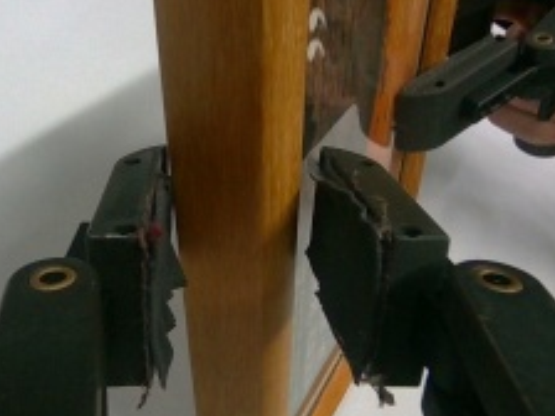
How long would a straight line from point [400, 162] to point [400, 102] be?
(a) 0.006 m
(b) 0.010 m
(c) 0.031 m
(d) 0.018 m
(c) 0.031 m
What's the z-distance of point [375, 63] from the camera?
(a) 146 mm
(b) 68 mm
(a) 146 mm
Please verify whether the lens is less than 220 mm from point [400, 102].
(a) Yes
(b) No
(a) Yes
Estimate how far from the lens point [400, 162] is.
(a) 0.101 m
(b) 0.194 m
(b) 0.194 m
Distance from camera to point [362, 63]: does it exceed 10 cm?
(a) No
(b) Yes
(b) Yes
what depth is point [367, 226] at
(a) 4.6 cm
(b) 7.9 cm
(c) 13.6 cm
(b) 7.9 cm
